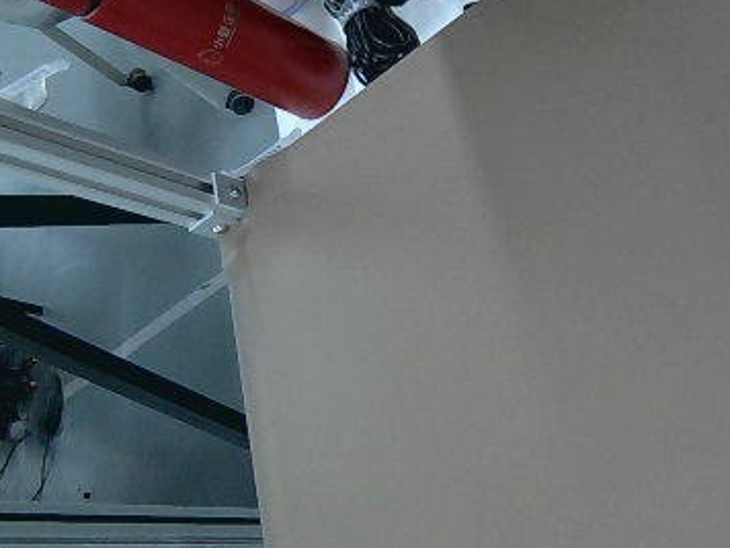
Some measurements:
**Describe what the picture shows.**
A plain beige-grey surface fills the right side, with a metal frame, dark bars, a red cylinder and a coiled black cable beyond its edges on the left and top.

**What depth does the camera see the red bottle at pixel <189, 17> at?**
Roughly 628mm.

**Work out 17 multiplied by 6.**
17 multiplied by 6 is 102.

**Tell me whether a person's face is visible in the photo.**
No, there isn't one.

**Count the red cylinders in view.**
There is one red cylinder.

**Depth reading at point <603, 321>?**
Roughly 445mm.

